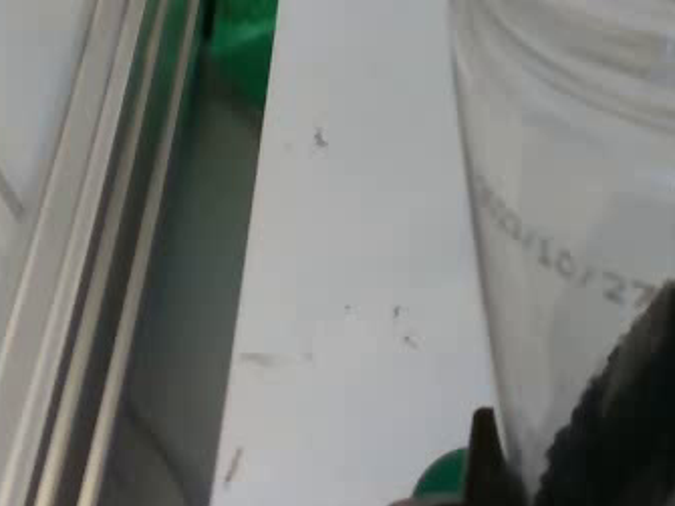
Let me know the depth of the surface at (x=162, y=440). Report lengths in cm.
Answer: It's about 82 centimeters away.
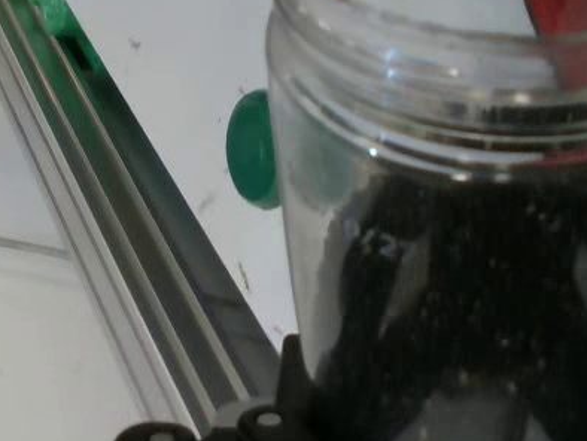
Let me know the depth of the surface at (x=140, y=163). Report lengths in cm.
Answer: It's about 76 centimeters away.
